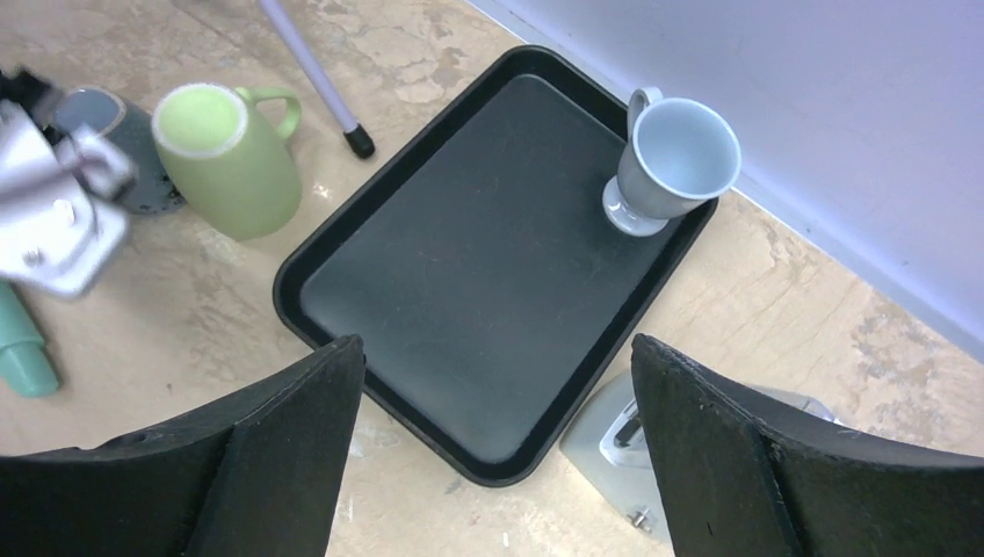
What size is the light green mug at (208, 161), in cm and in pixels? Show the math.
Physical span ≈ 8.7 cm
Edge pixels: (163, 162), (293, 160)
Span in pixels = √((293 - 163)² + (162 - 160)²) = 130 px
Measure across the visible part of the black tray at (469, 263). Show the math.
Physical span ≈ 23.8 cm
Edge pixels: (390, 160), (615, 350)
Span in pixels = √((615 - 390)² + (350 - 160)²) = 294 px
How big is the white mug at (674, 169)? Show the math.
Physical span ≈ 11.4 cm
Edge pixels: (656, 232), (695, 101)
Span in pixels = √((695 - 656)² + (232 - 101)²) = 137 px
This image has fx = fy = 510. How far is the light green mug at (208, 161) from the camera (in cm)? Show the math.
Distance from the camera = focal length · physical span / span in pixels = 510 · 8.7 / 130 = 34.1 cm
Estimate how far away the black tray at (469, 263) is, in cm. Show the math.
Distance from the camera = focal length · physical span / span in pixels = 510 · 23.8 / 294 = 41.3 cm
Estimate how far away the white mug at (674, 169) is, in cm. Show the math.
Distance from the camera = focal length · physical span / span in pixels = 510 · 11.4 / 137 = 42.4 cm
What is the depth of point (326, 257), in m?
0.403
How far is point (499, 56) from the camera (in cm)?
49.1
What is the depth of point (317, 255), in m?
0.395
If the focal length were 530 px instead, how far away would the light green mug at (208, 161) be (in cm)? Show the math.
Distance from the camera = focal length · physical span / span in pixels = 530 · 8.7 / 130 = 35.5 cm
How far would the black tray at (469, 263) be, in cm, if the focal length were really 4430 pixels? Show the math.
Distance from the camera = focal length · physical span / span in pixels = 4430 · 23.8 / 294 = 358.6 cm
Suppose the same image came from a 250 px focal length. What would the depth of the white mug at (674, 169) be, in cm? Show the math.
Distance from the camera = focal length · physical span / span in pixels = 250 · 11.4 / 137 = 20.8 cm
